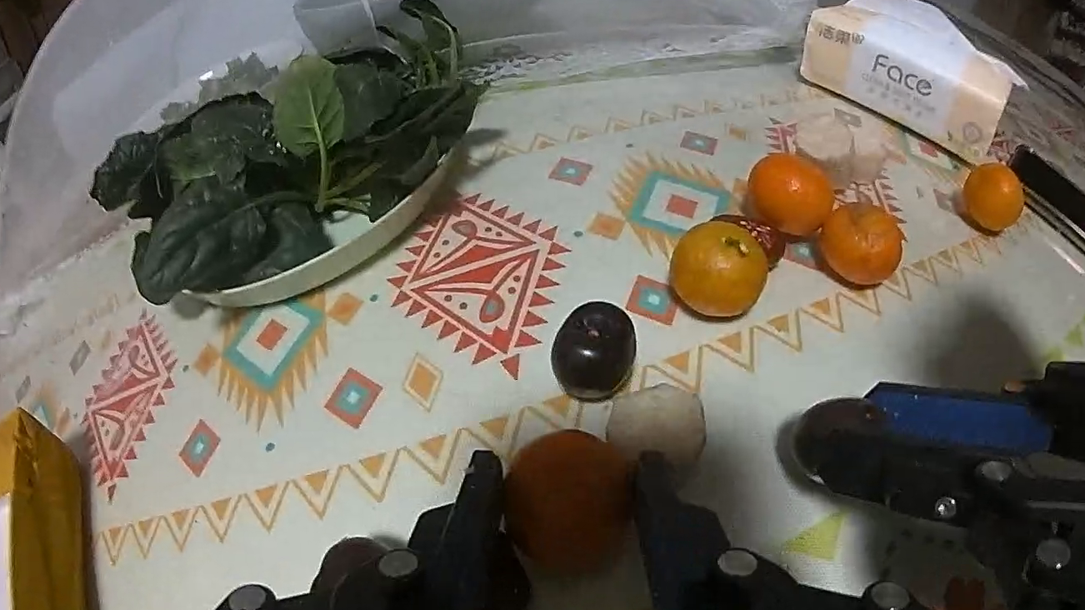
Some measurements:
Q: check: width of the dark fruit at x=593, y=356 < 0.5 inches? Answer yes or no.
A: No
Q: how far is the dark fruit at x=593, y=356 from the tangerine at x=792, y=197 in real life
A: 4.1 inches
